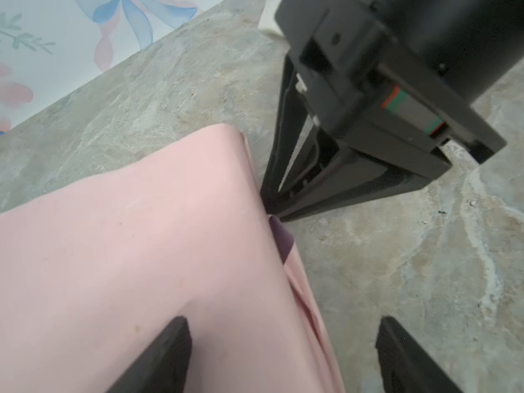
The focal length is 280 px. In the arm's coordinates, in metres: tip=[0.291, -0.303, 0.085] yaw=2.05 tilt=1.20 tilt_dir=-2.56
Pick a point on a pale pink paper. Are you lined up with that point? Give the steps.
Pale pink paper: at (45, 294)
Where the gripper would land if lowered straight down: (287, 335)
Offset right in the image ≈ -0.114 m
Offset up in the image ≈ 0.022 m
Image right, in the arm's axes = (cos(yaw), sin(yaw)) = (cos(2.05), sin(2.05)) = (-0.461, 0.887)
Image up, in the arm's axes = (-sin(yaw), cos(yaw)) = (-0.887, -0.461)
Move = offset right * image right + offset up * image up = -0.114 * (-0.461, 0.887) + 0.022 * (-0.887, -0.461) = (0.033, -0.111) m
Target = tip + move = (0.291, -0.303) + (0.033, -0.111) = (0.324, -0.414) m
Length of the move = sqrt(0.033^2 + (-0.111)^2) = 0.116 m
Lined up (within 0.02 m)? 0.116 >= 0.02, so no
